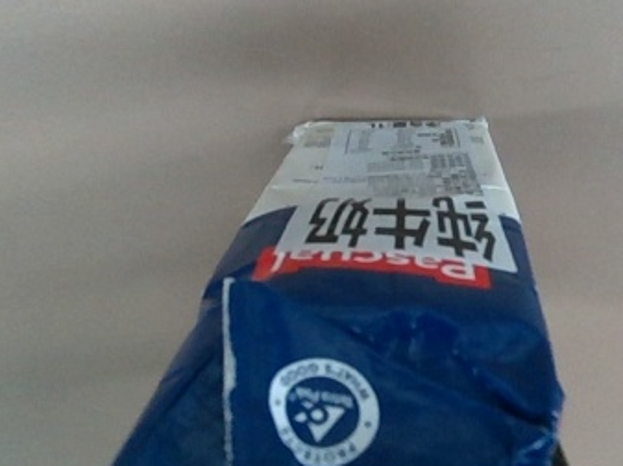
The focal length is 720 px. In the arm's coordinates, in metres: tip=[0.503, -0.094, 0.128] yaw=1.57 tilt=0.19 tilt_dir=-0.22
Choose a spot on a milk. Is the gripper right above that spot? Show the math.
Milk: pixel (378, 328)
Spot straight below the gripper: (403, 215)
Gap right in the picture ≈ 0.005 m, after correcting for the viewing angle (in raw pixels, the point is left of the landing spot)
Gap up in the picture ≈ 0.040 m, after correcting for the viewing angle (in raw pixels, the point is below the landing spot)
Picture right, in the arm's axes = (cos(yaw), sin(yaw)) = (cos(1.57), sin(1.57)) = (0.001, 1.000)
Picture up, in the arm's axes = (-sin(yaw), cos(yaw)) = (-1.000, 0.001)
Move = gap right × picture right + gap up × picture up = 0.005 × (0.001, 1.000) + 0.040 × (-1.000, 0.001) = (-0.040, 0.005) m
Target = tip + move = (0.503, -0.094) + (-0.040, 0.005) = (0.463, -0.089) m
Length of the move = √((-0.040)² + 0.005²) = 0.040 m
Lined up (within 0.02 m)? 0.040 ≥ 0.02, so no
